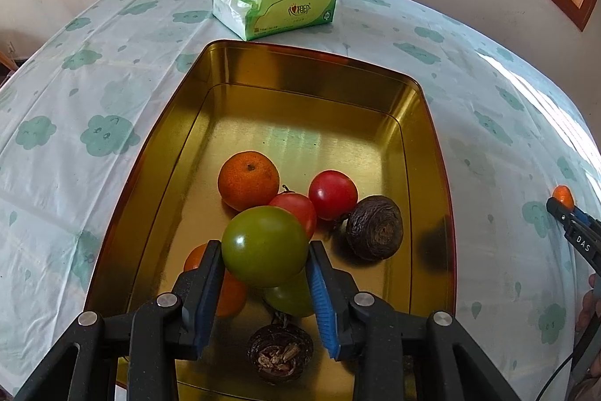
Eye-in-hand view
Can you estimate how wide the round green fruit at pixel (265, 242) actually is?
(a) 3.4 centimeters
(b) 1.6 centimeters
a
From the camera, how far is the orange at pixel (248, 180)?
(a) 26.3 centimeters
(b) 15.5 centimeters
b
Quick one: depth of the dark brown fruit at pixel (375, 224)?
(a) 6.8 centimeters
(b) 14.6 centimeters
b
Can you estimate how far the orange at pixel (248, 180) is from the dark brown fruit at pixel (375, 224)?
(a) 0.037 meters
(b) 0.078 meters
b
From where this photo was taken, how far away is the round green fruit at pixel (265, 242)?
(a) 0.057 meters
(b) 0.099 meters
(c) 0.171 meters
b
